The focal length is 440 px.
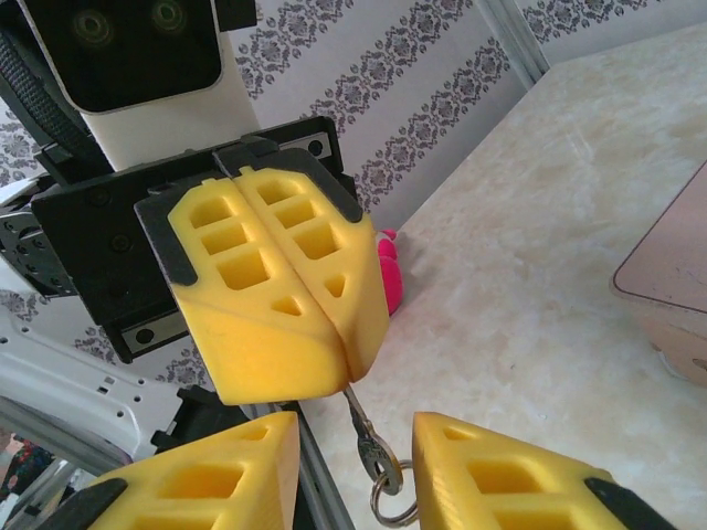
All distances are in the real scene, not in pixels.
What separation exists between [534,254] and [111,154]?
42.4 centimetres

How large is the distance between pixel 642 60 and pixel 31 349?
2.578 ft

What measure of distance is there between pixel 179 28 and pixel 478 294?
415 millimetres

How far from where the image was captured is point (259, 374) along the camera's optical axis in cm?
9.5

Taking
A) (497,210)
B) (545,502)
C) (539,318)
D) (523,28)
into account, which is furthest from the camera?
(523,28)

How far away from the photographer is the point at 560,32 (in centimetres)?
72.6

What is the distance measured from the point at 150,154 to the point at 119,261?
0.035 metres

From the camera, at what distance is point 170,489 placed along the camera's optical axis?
0.063 metres

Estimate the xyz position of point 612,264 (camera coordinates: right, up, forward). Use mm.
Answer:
(229, 5, 381)

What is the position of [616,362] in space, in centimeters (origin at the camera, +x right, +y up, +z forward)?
(19.4, -6.8, 31.7)

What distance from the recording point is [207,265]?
3.81 inches

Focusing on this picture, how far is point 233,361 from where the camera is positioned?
9.5cm

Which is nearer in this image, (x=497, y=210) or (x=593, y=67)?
(x=497, y=210)

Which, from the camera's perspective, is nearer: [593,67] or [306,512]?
[306,512]

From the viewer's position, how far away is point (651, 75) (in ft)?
1.770

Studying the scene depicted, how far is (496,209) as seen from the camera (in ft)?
1.876

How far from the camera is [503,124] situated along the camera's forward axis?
743 mm
